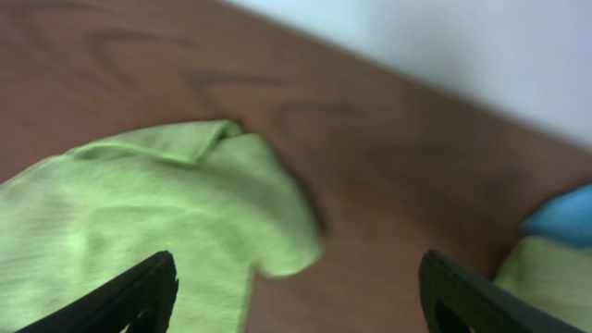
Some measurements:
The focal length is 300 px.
deeper object, point (440, 265) vs the lime-green cloth at (121, 213):
The lime-green cloth at (121, 213).
3D distance between the lime-green cloth at (121, 213) and point (440, 265):
27.1 cm.
point (274, 168) distance from point (374, 278):
13.9 cm.
point (274, 168) z distance from camera:
29.3 cm.
